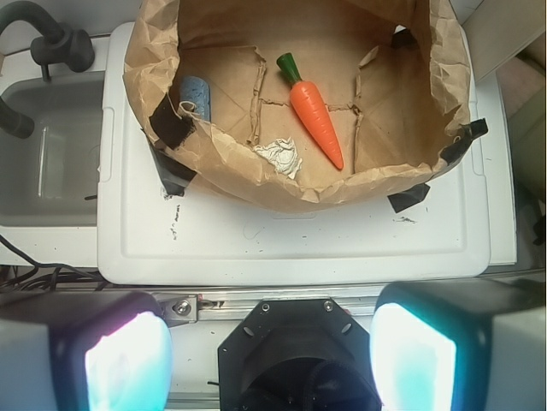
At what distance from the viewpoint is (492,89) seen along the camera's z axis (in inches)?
11.89

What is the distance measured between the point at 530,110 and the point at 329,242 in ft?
0.963

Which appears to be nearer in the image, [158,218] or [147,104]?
[147,104]

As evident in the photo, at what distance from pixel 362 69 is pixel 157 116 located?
0.229 m

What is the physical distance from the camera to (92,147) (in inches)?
12.01

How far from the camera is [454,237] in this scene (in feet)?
0.948

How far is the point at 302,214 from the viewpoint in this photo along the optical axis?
11.49 inches

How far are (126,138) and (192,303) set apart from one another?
7.44 inches

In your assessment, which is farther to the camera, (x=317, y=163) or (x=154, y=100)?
(x=317, y=163)

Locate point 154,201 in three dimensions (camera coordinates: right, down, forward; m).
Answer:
(-0.111, -0.009, 0.295)

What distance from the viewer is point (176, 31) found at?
203 millimetres

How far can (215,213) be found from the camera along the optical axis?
0.293 meters

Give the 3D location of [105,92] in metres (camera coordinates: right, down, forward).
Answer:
(-0.173, -0.132, 0.305)

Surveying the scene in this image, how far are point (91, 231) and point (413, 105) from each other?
367 mm

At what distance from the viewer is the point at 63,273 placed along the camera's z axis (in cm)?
29.3

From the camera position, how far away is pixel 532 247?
0.945 feet

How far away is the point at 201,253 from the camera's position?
29.0 cm

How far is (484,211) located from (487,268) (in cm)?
6.2

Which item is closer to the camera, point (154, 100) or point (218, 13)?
point (154, 100)

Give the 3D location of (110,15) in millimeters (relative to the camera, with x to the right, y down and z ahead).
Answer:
(-169, -219, 298)

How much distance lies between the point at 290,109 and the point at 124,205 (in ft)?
0.668
